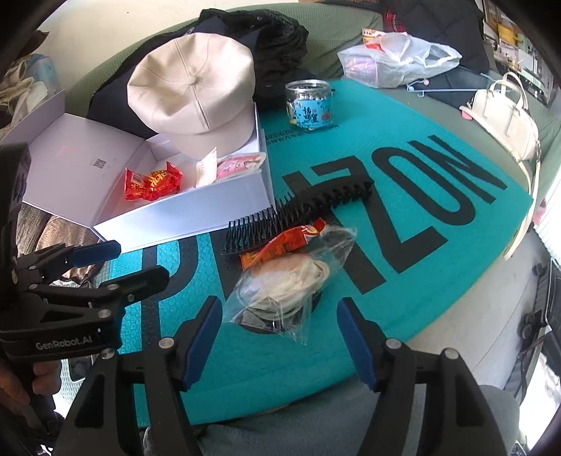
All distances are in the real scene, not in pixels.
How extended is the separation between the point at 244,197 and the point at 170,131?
172 mm

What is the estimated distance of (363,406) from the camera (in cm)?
10.8

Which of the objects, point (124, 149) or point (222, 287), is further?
point (124, 149)

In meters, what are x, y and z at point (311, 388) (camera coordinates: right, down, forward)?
(0.023, 0.102, 0.123)

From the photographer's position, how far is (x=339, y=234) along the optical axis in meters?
0.20

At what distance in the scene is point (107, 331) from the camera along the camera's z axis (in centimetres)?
6.8

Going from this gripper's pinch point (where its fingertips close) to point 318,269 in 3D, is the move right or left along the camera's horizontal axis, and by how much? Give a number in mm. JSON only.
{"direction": "right", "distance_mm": 28}

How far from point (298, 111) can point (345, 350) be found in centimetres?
33.3

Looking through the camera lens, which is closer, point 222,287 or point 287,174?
point 222,287

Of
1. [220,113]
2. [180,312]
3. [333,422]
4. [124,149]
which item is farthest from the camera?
[124,149]

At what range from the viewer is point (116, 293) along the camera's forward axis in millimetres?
91

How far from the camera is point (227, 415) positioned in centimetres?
11.6

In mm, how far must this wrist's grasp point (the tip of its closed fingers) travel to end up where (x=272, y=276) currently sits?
31

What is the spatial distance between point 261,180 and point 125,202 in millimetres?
230

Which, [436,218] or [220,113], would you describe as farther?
[220,113]

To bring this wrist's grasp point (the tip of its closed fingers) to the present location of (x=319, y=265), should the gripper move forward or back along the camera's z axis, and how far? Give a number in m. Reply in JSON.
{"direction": "forward", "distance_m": 0.034}

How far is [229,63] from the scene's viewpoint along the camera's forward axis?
247 millimetres

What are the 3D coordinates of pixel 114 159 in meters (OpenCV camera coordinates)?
(-0.270, -0.135, 0.256)

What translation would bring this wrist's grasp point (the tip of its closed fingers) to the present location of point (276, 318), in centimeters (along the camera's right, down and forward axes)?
(-0.3, 1.7, 1.5)

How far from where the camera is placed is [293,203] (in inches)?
8.32

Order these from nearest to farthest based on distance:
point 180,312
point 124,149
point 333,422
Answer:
1. point 333,422
2. point 180,312
3. point 124,149

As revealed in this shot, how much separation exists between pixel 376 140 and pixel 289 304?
0.975 feet

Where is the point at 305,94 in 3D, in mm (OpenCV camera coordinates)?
(41, -229, 276)

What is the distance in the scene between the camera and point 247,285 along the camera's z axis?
0.526 feet

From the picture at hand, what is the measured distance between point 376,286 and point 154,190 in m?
0.29

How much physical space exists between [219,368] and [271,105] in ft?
1.50

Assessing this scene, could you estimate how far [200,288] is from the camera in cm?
19.1
